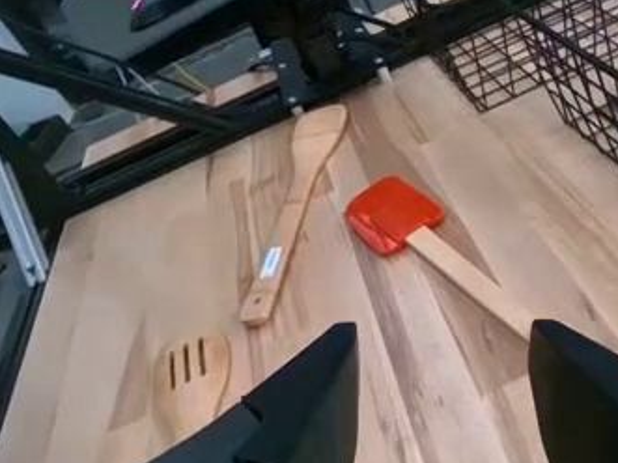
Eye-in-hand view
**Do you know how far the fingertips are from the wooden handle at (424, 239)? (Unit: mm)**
About 355 millimetres from the wooden handle at (424, 239).

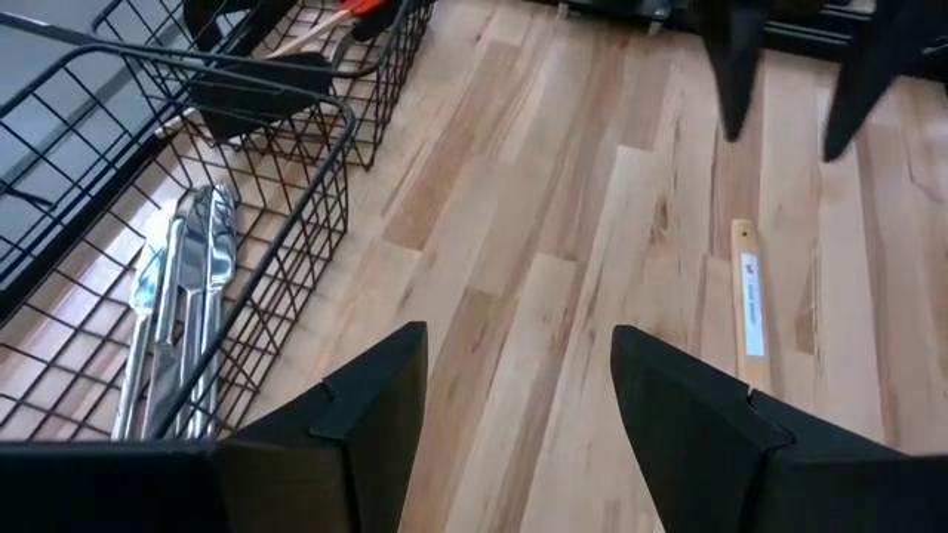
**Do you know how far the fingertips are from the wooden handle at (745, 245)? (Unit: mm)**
About 361 millimetres from the wooden handle at (745, 245).

